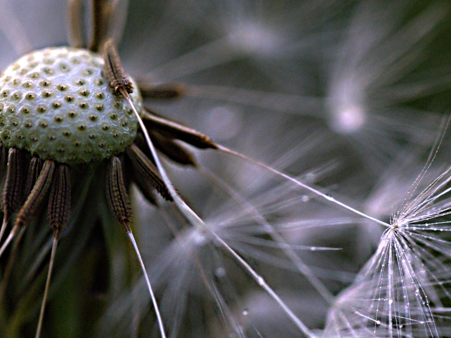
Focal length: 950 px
Seen from the camera, the thin white filament at x=202, y=227 lies at a depth of 4 centimetres.
The camera is separated from the dark brown seed at x=118, y=193 by 4 centimetres.
